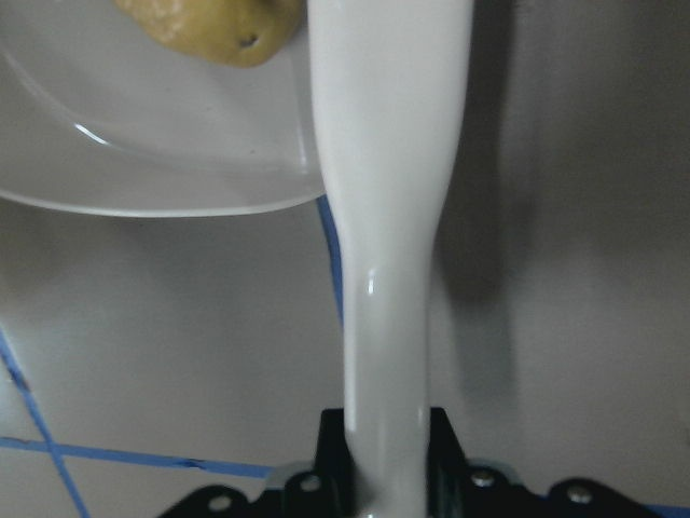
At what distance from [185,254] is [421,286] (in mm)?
137

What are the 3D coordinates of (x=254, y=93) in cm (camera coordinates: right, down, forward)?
(-3.8, -6.3, 19.4)

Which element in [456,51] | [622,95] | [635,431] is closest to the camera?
[456,51]

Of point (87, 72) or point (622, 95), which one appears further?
point (87, 72)

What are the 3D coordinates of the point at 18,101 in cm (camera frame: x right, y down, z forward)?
(-15.1, -7.0, 22.5)

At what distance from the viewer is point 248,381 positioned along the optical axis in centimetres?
25.8

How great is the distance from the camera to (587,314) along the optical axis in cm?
19.4

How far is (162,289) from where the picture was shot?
0.25 m

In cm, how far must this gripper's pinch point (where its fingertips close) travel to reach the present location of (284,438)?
12.3

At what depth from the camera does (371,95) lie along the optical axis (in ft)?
0.44

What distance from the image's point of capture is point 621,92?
161 mm

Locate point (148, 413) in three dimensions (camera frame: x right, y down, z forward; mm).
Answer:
(-119, 92, 291)

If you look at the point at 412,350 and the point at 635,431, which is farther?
the point at 635,431

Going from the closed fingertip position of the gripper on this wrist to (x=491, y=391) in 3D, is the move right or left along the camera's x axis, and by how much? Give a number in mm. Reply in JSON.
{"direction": "right", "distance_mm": 51}

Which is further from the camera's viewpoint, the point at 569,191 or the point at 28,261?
the point at 28,261

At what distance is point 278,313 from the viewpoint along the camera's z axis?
0.771 feet

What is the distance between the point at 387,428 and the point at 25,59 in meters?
0.22

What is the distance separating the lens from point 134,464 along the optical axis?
0.31 metres

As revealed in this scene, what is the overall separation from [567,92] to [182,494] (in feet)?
1.01

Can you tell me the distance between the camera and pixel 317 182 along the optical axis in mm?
196

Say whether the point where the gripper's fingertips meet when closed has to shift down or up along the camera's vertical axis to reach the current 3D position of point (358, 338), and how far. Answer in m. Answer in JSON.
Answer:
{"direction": "up", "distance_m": 0.036}

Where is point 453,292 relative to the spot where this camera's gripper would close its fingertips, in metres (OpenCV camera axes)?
(0.031, -0.045, 0.047)

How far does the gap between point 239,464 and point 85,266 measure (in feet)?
0.46

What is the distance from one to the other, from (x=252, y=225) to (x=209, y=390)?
104 millimetres

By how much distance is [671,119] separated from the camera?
0.16m

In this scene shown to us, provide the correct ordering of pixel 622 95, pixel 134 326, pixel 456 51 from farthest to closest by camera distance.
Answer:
1. pixel 134 326
2. pixel 622 95
3. pixel 456 51

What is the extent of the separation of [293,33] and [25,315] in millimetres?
230
